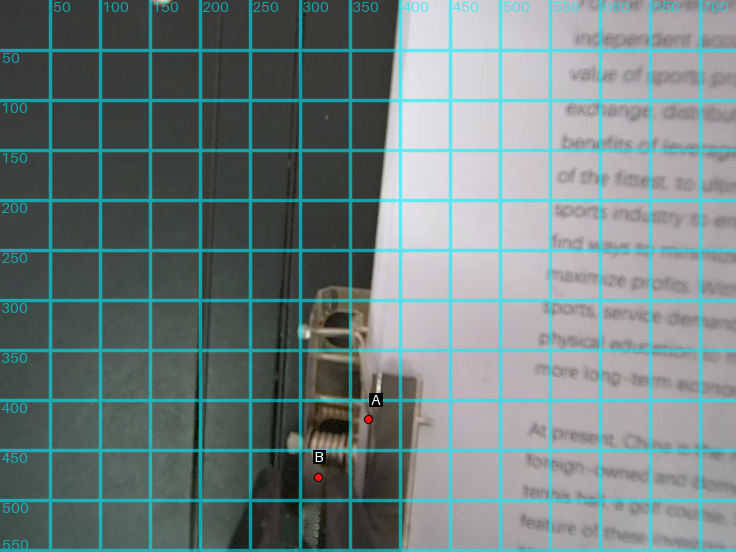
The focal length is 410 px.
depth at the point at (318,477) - 9 cm.
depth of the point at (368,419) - 9 cm.
